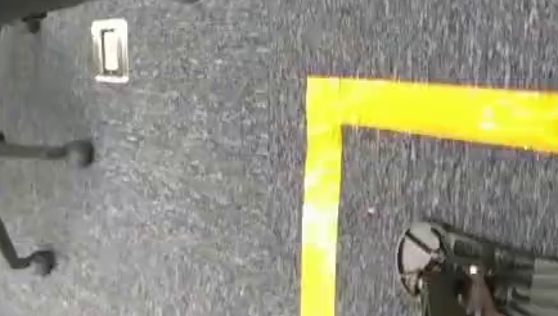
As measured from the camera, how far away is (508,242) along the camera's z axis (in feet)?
1.961

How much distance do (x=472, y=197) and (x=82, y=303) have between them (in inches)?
37.10

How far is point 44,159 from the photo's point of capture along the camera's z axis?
127.9 cm

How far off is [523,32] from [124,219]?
807mm

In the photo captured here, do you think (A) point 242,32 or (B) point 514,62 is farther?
(A) point 242,32

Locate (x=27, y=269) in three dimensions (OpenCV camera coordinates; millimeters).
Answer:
(-634, 280, 1397)

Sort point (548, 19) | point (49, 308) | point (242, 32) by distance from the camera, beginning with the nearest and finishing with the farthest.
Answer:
point (548, 19) → point (242, 32) → point (49, 308)

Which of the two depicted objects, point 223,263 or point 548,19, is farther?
point 223,263

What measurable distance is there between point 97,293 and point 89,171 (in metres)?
0.265

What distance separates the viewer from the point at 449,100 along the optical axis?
61.9 centimetres

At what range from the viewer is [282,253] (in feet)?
2.702

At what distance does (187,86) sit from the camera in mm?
914

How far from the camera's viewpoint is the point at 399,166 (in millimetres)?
674

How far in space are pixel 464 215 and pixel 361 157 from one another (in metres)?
0.147

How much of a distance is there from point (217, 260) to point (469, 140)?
478mm

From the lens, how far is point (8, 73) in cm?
134.6

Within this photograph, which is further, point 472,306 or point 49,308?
point 49,308

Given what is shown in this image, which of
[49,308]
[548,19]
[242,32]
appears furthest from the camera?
[49,308]

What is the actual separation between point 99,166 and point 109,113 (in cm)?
12.0

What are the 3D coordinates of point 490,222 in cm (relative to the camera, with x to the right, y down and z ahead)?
(23.1, 7.0, 60.9)

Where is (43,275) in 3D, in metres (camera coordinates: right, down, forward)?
(-0.574, 0.285, 1.349)

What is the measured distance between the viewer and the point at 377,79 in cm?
67.6

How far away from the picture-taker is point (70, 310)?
1.285 meters
